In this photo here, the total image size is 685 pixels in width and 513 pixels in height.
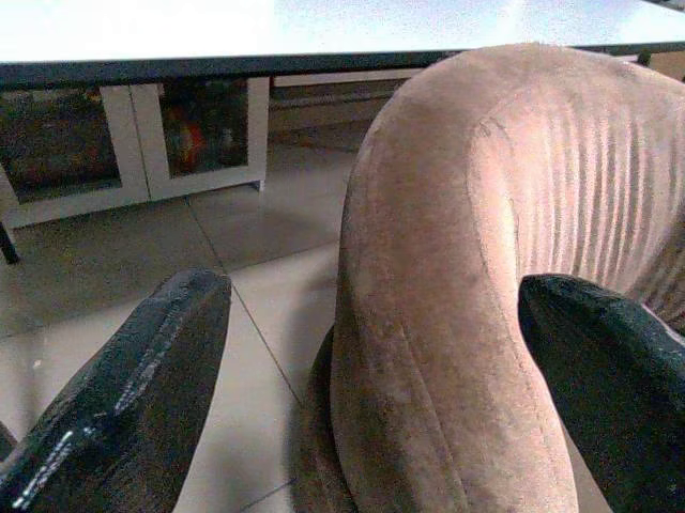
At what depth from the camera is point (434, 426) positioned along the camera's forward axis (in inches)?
10.82

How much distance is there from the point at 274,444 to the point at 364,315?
627 millimetres

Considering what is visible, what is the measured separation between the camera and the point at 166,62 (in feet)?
1.144

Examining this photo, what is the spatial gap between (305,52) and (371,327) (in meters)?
0.272

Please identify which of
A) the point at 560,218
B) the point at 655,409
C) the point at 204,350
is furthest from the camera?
the point at 560,218

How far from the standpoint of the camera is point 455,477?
0.865 ft

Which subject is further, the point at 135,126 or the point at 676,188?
the point at 135,126

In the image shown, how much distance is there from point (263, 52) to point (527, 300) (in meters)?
0.370

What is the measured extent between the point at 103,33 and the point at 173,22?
7.2 centimetres

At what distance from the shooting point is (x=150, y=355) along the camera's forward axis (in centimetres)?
6.5

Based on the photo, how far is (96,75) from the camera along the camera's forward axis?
0.325 m

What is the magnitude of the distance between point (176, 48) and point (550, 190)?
1.385 ft

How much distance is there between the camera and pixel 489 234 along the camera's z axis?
0.335 metres

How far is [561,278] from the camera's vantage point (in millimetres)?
94

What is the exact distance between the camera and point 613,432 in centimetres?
7.1

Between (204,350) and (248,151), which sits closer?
(204,350)

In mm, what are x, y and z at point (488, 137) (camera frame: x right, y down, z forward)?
(141, -113, 418)

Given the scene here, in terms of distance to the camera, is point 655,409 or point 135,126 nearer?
point 655,409

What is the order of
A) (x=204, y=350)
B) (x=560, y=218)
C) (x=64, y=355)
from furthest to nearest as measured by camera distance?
1. (x=64, y=355)
2. (x=560, y=218)
3. (x=204, y=350)

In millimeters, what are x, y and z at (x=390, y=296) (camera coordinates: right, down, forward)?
(35, 31, 314)

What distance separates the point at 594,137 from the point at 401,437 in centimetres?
46.1

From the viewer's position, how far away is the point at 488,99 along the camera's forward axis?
445 mm

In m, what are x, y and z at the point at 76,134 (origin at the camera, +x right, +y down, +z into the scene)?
(-0.653, -0.295, 1.062)
